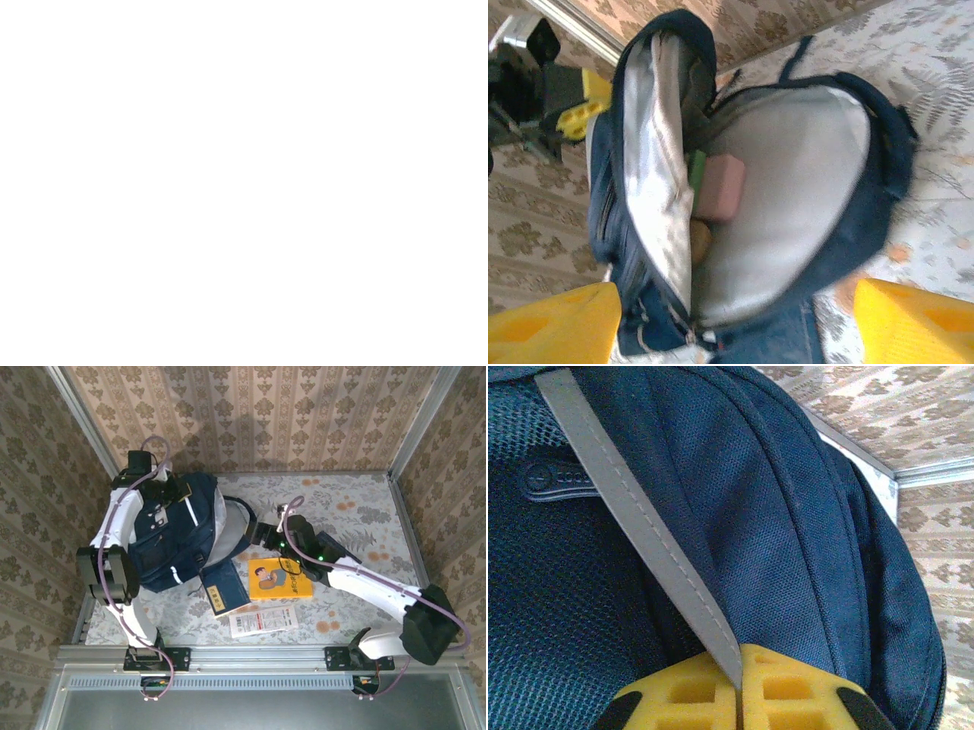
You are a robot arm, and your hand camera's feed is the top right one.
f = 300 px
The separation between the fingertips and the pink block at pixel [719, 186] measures 23 cm.
